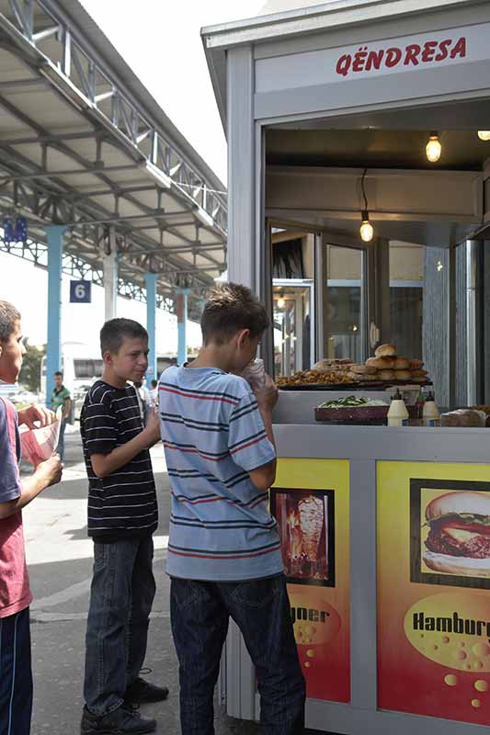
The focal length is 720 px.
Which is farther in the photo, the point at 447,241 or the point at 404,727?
the point at 447,241

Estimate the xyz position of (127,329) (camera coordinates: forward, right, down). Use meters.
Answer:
(3.41, -0.56, -0.18)

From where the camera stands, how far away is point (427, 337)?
32.9 feet

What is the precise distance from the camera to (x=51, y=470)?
103 inches

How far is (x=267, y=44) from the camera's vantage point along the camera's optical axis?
142 inches

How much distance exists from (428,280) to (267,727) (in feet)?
27.6

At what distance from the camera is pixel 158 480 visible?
40.0ft

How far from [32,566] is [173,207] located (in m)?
14.6

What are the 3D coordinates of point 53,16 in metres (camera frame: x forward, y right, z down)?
(9.97, -2.66, -4.89)

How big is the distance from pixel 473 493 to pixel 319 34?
2304 millimetres

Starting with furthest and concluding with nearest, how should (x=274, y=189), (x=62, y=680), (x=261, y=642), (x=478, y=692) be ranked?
(x=274, y=189) → (x=62, y=680) → (x=478, y=692) → (x=261, y=642)

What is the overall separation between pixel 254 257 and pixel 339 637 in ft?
6.10

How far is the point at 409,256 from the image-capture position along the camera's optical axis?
33.9 feet

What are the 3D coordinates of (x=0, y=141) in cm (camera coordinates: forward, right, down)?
(1380, -470, -434)

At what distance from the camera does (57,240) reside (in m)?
19.0

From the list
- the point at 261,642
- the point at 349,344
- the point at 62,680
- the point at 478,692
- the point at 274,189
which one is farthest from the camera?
the point at 349,344

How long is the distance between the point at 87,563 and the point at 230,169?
4.31m

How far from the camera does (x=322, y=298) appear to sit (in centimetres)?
888

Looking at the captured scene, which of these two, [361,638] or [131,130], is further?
[131,130]

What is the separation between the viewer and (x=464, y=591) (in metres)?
3.05

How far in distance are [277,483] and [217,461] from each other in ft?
3.90

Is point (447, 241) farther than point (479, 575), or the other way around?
point (447, 241)

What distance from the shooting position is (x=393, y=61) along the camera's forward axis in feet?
11.2
